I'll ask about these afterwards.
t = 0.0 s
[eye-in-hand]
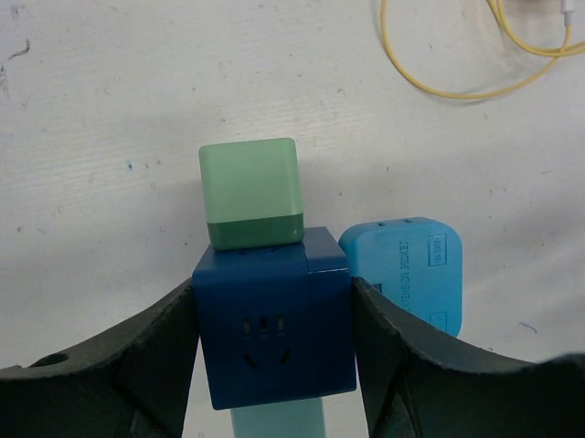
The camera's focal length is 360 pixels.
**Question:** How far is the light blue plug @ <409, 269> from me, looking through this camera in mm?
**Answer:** Estimated at 156 millimetres.

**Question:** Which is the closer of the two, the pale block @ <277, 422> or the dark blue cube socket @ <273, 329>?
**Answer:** The dark blue cube socket is nearer.

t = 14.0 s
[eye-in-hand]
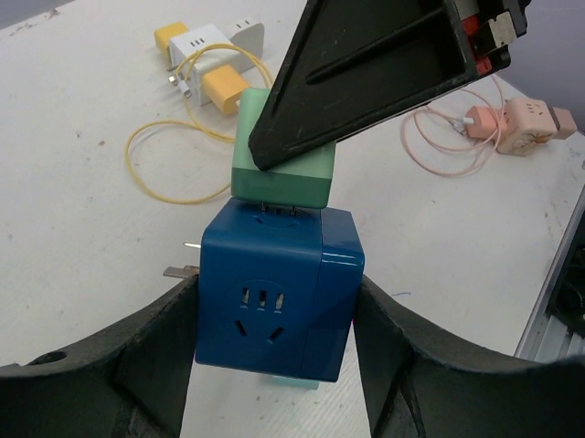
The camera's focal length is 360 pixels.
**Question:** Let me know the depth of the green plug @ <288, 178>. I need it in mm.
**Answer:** 136 millimetres.

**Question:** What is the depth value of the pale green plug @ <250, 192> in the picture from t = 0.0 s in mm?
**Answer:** Roughly 136 millimetres from the viewpoint.

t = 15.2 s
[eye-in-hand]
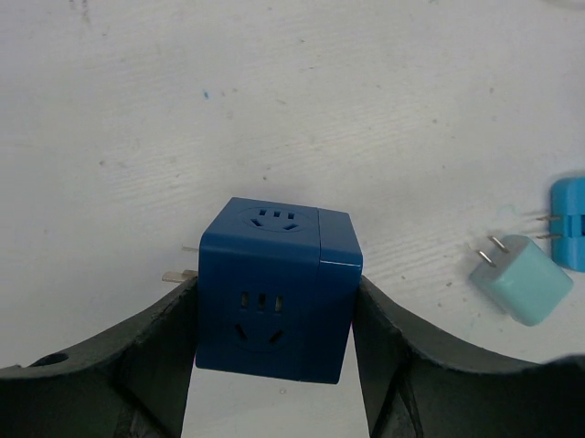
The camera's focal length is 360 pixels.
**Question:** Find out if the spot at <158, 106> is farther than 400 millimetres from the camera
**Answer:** No

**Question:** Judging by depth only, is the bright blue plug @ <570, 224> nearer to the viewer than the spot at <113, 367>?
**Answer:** No

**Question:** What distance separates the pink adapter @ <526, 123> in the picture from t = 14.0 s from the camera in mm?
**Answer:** Roughly 465 millimetres from the viewpoint.

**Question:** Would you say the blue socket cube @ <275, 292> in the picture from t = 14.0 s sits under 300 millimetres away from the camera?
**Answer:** Yes

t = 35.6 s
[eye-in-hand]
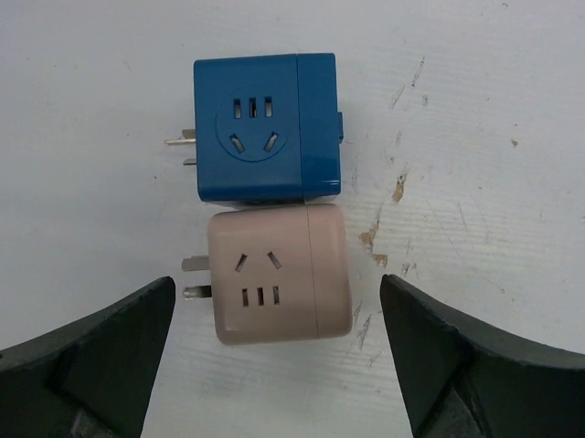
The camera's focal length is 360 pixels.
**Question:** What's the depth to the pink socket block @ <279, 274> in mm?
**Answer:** The pink socket block @ <279, 274> sits about 143 millimetres away.

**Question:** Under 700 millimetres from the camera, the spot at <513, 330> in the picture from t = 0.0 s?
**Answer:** Yes

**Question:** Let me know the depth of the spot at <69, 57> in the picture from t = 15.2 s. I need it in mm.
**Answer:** Approximately 214 millimetres.

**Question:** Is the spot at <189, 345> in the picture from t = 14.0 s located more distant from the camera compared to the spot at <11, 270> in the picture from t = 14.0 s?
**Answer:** No

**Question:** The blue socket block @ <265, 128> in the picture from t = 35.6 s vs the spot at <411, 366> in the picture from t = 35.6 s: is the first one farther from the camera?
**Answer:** Yes

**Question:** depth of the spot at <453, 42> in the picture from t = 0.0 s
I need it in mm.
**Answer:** It's roughly 286 millimetres from the lens.

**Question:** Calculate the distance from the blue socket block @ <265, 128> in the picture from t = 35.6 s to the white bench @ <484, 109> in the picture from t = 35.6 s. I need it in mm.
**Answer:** About 132 millimetres apart.

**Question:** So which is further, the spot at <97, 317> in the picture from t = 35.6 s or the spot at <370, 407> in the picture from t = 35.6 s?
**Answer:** The spot at <370, 407> in the picture from t = 35.6 s is further away.

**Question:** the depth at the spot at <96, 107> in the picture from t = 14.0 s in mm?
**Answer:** The camera is 408 millimetres from the spot at <96, 107> in the picture from t = 14.0 s.

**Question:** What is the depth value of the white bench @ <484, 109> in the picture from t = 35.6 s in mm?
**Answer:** It's about 197 millimetres away.

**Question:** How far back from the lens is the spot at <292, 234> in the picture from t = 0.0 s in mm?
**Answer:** The camera is 145 millimetres from the spot at <292, 234> in the picture from t = 0.0 s.

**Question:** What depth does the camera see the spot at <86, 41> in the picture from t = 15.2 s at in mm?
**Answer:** Roughly 214 millimetres.

